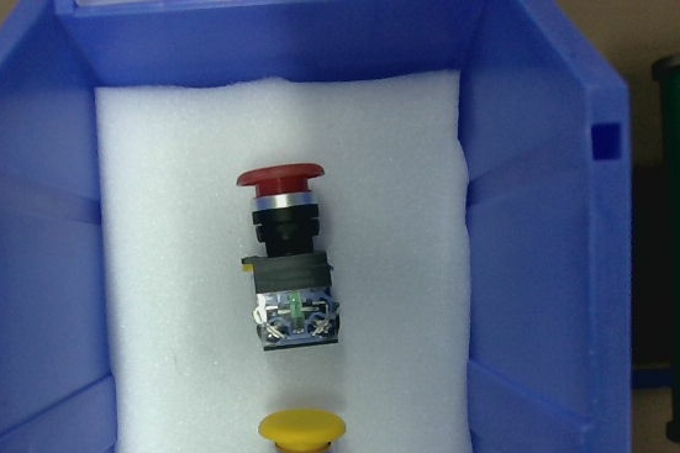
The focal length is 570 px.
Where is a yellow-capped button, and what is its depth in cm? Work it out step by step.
Location: (298, 431)
Endpoints: (259, 431), (344, 431)
Apparent span = 344 - 259 = 85 px
Real span ≈ 3.8 cm
Distance from the camera = focal length * real span / apparent span = 570 * 3.8 / 85 = 25.5 cm
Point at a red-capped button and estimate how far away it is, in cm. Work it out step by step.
Location: (275, 179)
Endpoints: (237, 185), (322, 174)
Apparent span = sqrt((322 - 237)^2 + (185 - 174)^2) = 86 px
Real span ≈ 3.7 cm
Distance from the camera = focal length * real span / apparent span = 570 * 3.7 / 86 = 24.5 cm
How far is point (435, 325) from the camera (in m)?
0.269
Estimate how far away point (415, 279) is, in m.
0.269
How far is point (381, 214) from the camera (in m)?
0.268
